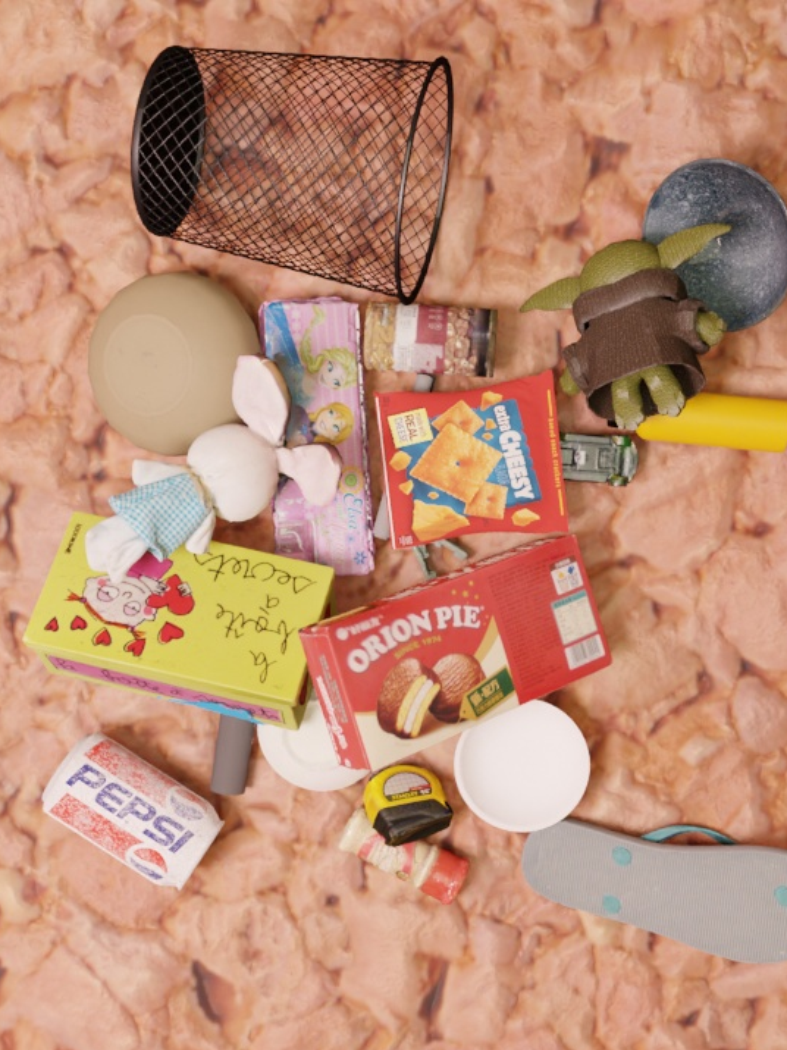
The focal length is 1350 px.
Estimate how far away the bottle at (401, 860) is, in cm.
112.7
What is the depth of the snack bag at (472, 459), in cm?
108.8
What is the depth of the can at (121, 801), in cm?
111.5
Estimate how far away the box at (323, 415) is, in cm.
110.3
